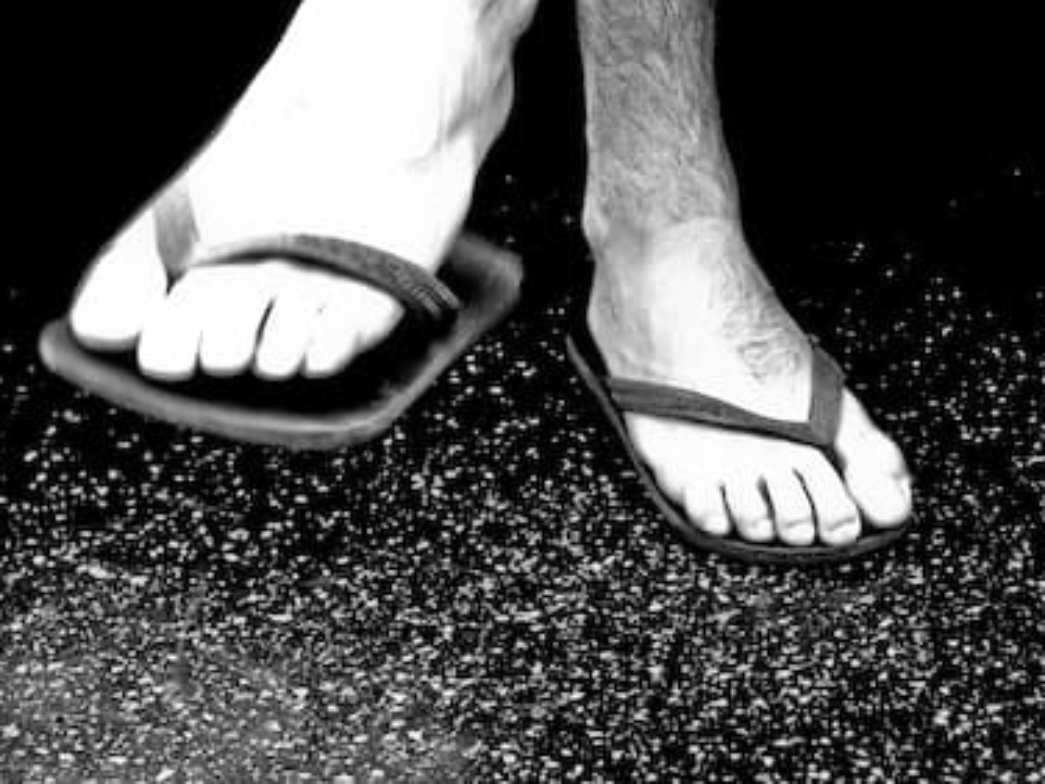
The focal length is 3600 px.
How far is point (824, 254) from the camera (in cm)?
181.1
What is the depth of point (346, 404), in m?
1.427
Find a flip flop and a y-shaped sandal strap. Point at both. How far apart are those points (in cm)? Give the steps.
Flip flop: at (307, 398), depth ≈ 142.7 cm
Y-shaped sandal strap: at (304, 251), depth ≈ 144.2 cm
Gap across the image ≈ 5.9 cm
Depth gap = 144.2 − 142.7 = 1.5 cm
Straight-line distance = √(gap across the image² + depth gap²) = √(5.9² + 1.5²) = 6.1 cm
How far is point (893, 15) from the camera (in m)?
1.952
